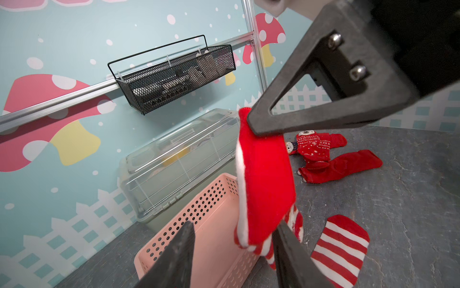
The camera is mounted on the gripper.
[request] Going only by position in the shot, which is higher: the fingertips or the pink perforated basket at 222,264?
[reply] the fingertips
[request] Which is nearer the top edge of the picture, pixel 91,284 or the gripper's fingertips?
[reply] the gripper's fingertips
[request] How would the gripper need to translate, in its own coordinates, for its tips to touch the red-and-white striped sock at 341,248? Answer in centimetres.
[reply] 21.8 right, 23.9 down, 13.3 forward
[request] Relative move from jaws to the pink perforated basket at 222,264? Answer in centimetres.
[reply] 2.1 left, 31.4 down, 14.4 forward
